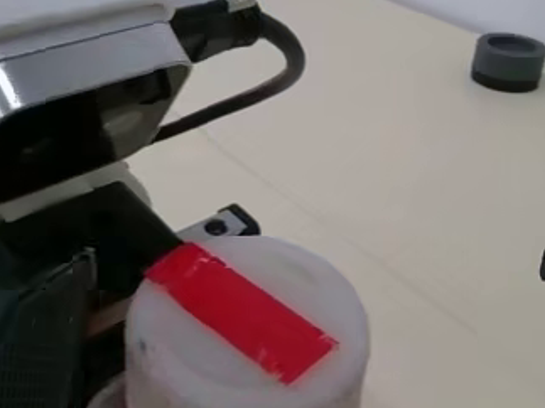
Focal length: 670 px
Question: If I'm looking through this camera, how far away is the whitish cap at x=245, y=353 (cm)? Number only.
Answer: 10.0

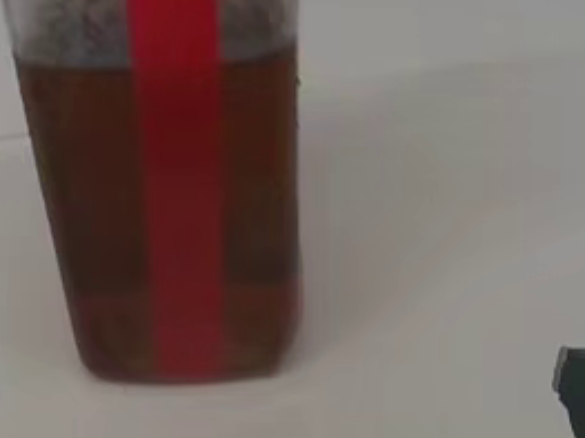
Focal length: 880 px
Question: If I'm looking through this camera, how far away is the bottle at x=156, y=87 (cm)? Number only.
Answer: 13.9

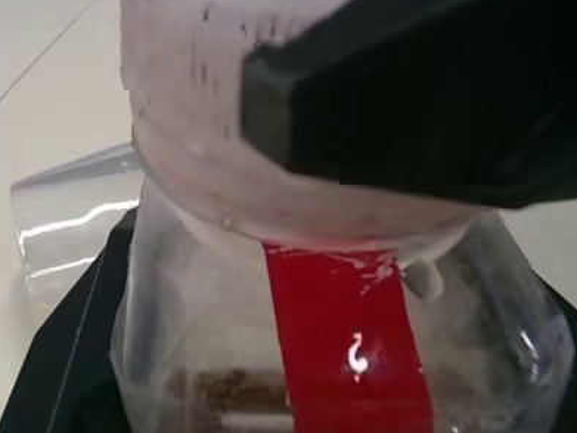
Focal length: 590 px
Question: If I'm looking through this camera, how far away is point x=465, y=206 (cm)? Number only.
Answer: 5.5

